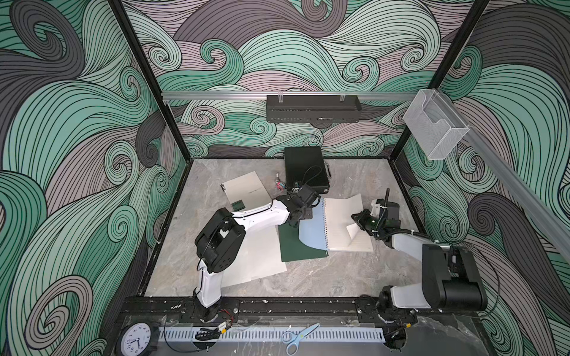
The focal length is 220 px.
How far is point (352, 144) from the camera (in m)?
1.222
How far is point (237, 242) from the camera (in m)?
0.485
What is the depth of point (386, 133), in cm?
117.6
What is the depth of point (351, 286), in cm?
80.6
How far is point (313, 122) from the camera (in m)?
1.118
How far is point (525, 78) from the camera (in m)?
0.600
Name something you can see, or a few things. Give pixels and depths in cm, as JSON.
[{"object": "black case", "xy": [299, 161], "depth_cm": 116.6}]
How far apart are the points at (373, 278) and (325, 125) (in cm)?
73.1
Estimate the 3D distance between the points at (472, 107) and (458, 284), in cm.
64.9
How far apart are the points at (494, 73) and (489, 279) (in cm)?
66.8
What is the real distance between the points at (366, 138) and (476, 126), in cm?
47.9
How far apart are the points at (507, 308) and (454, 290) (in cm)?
43.9
